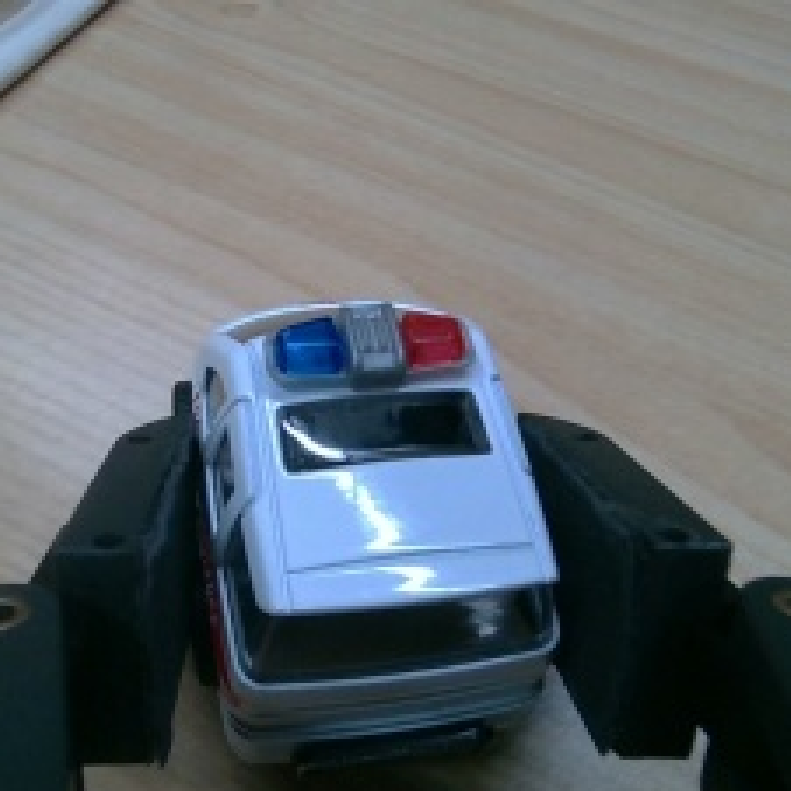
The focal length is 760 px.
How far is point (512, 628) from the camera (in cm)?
7.3
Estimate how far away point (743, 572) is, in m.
0.11
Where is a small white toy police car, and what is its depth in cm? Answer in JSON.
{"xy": [379, 558], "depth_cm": 7.0}
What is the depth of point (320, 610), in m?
0.07
